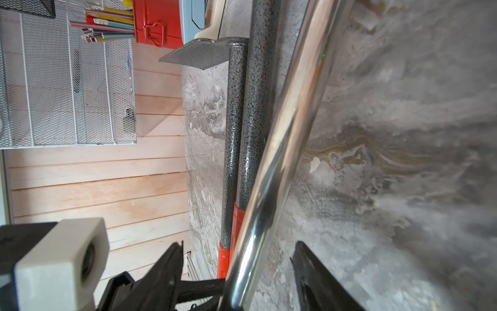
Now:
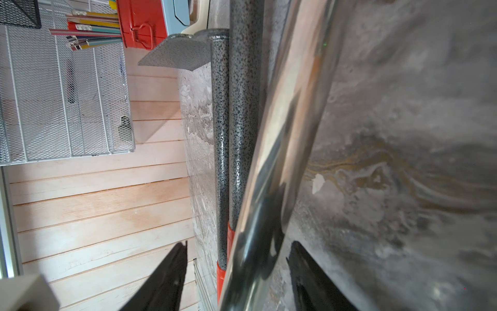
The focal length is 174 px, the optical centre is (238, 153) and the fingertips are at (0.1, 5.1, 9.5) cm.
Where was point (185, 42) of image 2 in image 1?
[206, 45]
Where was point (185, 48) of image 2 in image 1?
[205, 50]
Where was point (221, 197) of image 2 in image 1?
[228, 182]
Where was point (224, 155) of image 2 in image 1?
[234, 144]
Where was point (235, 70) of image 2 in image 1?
[252, 72]
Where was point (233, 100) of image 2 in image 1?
[248, 96]
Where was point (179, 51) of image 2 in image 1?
[199, 52]
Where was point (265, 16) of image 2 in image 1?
[278, 30]
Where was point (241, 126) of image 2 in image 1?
[254, 118]
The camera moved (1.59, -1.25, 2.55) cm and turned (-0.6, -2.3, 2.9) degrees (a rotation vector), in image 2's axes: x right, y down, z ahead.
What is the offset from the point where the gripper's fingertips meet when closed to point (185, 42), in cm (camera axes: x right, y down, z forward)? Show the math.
In image 1: (206, 45)
Lens distortion: small
Corrected for the turn = (206, 45) rotated by (0.6, 2.3, -2.9) degrees = (208, 45)
Parallax in x = 208 − 185 = 23 px
Pixels from centre = 208 − 238 = -30 px
Depth = (focal length × move right − pixels from centre × move ahead) / parallax = (174 × 1.59 − (-30) × 2.55) / 23 = (276.66 − (-76.5)) / 23 = 353.16 / 23 = 15.4 cm
Right of the camera ≈ -4.7 cm
Down from the camera ≈ -9.1 cm
From the fingertips = (right, down, depth) − fingertips = (-4.7, -9.1, 15.4) − (0.1, 5.1, 9.5) = (-4.8, -14.2, 5.9) cm
Is that point where the fingertips would close? no
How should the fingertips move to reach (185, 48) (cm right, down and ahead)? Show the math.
In image 1: (205, 50)
Lens distortion: small
Corrected for the turn = (205, 50) rotated by (0.6, 2.3, -2.9) degrees = (207, 50)
Parallax in x = 207 − 185 = 22 px
Pixels from centre = 207 − 238 = -31 px
Depth = (focal length × move right − pixels from centre × move ahead) / parallax = (174 × 1.59 − (-31) × 2.55) / 22 = (276.66 − (-79.05)) / 22 = 355.71 / 22 = 16.2 cm
Right of the camera ≈ -4.9 cm
Down from the camera ≈ -9.1 cm
From the fingertips = (right, down, depth) − fingertips = (-4.9, -9.1, 16.2) − (0.1, 5.1, 9.5) = (-5.0, -14.2, 6.7) cm
Is that point where the fingertips would close? no
